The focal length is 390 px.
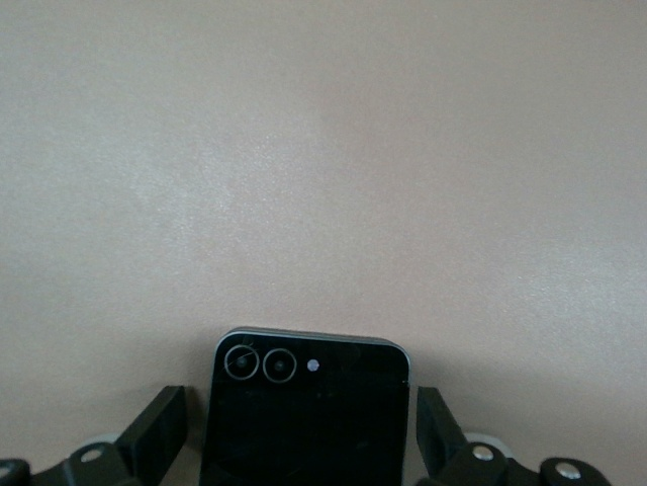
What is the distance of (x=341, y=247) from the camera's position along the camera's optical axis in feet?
0.52

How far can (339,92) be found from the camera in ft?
0.54

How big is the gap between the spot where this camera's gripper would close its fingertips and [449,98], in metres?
0.14

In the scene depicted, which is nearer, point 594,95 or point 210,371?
point 210,371

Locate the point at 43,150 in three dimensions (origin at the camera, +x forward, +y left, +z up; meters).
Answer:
(0.152, 0.110, 0.038)

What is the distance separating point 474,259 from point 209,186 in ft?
0.37

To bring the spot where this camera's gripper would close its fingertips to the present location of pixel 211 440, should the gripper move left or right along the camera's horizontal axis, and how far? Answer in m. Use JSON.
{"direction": "left", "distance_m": 0.030}

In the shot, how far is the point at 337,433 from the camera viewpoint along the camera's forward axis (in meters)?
0.14

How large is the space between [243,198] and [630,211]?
16.9 cm

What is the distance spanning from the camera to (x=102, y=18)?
0.16m

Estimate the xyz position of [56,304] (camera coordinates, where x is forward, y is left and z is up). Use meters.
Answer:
(0.146, 0.102, -0.021)

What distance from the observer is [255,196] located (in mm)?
157

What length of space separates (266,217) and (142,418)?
3.23 inches

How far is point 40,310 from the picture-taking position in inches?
5.74

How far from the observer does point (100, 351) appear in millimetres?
146

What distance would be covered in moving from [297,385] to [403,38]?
0.15 metres

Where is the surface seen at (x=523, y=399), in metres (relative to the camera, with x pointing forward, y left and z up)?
(0.159, -0.080, -0.062)

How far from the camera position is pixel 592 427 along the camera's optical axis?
0.16m

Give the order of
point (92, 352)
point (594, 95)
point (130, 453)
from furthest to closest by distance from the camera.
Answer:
point (594, 95)
point (92, 352)
point (130, 453)

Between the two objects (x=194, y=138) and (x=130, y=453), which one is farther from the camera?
(x=194, y=138)

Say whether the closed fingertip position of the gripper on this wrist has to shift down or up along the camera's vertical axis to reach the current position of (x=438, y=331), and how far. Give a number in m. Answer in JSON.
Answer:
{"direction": "up", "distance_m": 0.028}

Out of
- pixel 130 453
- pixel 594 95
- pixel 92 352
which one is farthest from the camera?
pixel 594 95

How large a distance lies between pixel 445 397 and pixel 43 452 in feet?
0.50

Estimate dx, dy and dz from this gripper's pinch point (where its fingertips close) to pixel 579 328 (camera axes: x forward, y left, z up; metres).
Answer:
(0.000, -0.117, 0.028)

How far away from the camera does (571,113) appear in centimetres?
17.4

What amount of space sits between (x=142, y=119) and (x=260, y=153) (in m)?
0.05

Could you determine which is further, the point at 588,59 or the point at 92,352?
the point at 588,59
